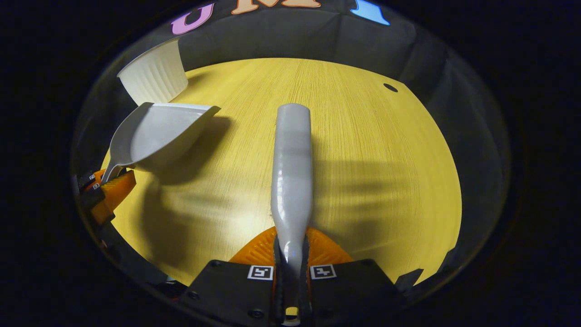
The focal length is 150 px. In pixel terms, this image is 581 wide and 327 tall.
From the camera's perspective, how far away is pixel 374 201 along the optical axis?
0.480 feet

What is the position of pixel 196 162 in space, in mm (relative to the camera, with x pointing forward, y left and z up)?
(162, 113, 21)

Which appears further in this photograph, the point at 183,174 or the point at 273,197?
the point at 183,174

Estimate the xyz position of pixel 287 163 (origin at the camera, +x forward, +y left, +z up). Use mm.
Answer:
(110, 0, 12)

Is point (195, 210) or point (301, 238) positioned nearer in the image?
point (301, 238)

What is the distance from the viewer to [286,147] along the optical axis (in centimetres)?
11.4

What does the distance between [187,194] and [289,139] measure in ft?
0.451

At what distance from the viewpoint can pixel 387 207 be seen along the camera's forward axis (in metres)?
0.143

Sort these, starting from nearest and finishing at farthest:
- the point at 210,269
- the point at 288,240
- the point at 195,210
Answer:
the point at 210,269
the point at 288,240
the point at 195,210

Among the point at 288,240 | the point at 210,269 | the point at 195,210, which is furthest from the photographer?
the point at 195,210

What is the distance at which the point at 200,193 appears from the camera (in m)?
0.149

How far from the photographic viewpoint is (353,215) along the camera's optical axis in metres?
0.141

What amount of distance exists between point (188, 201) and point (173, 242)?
0.218 feet

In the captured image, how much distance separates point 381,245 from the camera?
0.126 meters

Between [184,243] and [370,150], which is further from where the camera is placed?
[370,150]

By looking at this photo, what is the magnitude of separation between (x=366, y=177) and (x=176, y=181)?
0.767 feet

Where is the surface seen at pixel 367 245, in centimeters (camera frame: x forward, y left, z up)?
(12.8, -8.6, -8.3)

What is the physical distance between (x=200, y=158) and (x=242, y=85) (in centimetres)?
18.0

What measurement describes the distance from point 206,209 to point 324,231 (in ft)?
0.414

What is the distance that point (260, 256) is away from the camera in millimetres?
85

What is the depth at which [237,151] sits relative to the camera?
169 mm

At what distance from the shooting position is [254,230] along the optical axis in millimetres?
136

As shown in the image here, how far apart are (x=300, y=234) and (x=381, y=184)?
0.123 meters
